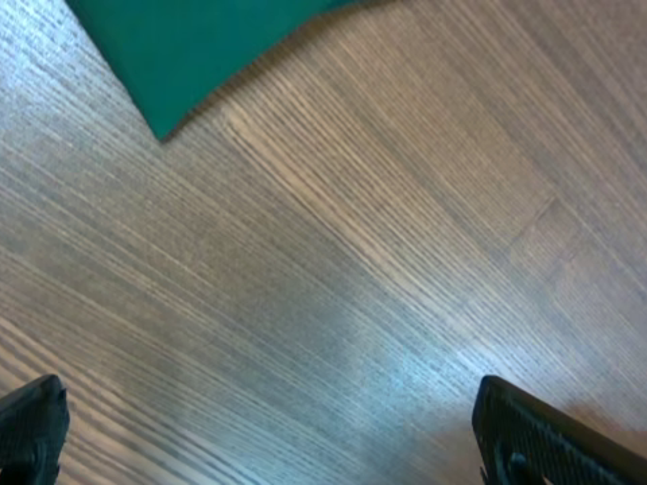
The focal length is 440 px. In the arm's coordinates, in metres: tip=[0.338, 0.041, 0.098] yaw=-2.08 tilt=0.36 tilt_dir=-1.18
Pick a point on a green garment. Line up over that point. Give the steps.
Green garment: at (175, 45)
Going straight down, the gripper lands at: (216, 275)
Error right in the picture ≈ -0.016 m
Error up in the picture ≈ 0.092 m
Picture right, in the arm's axes = (cos(yaw), sin(yaw)) = (cos(-2.08), sin(-2.08)) = (-0.487, -0.873)
Picture up, in the arm's axes = (-sin(yaw), cos(yaw)) = (0.873, -0.487)
Move = error right × picture right + error up × picture up = -0.016 × (-0.487, -0.873) + 0.092 × (0.873, -0.487) = (0.088, -0.031) m
New position = tip + move = (0.338, 0.041) + (0.088, -0.031) = (0.426, 0.010) m
Length of the move = √(0.088² + (-0.031)²) = 0.093 m
Lined up to begin with (within 0.02 m)? 0.093 ≥ 0.02, so no
